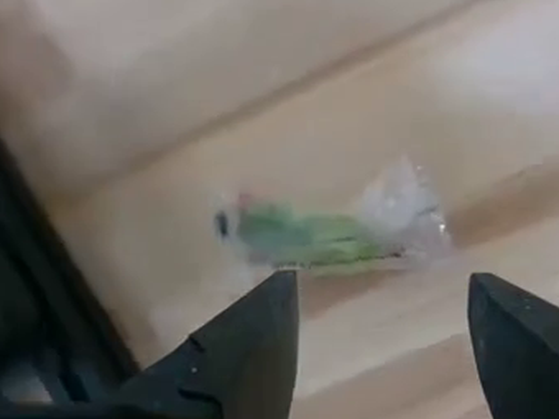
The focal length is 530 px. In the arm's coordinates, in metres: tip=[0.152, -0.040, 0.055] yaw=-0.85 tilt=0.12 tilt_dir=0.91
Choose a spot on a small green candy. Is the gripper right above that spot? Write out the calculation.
Small green candy: pixel (324, 235)
Going straight down, the gripper lands at: (373, 214)
Error right in the image ~ -0.017 m
Error up in the image ~ -0.007 m
Image right, in the arm's axes = (cos(yaw), sin(yaw)) = (cos(-0.85), sin(-0.85)) = (0.660, -0.751)
Image up, in the arm's axes = (-sin(yaw), cos(yaw)) = (0.751, 0.660)
Move = error right * image right + error up * image up = -0.017 * (0.660, -0.751) + (-0.007) * (0.751, 0.660) = (-0.016, 0.008) m
Goal = tip + move = (0.152, -0.040) + (-0.016, 0.008) = (0.136, -0.032) m
Distance to move = sqrt((-0.016)**2 + 0.008**2) = 0.018 m
Lined up (within 0.02 m)? 0.018 < 0.02, so yes
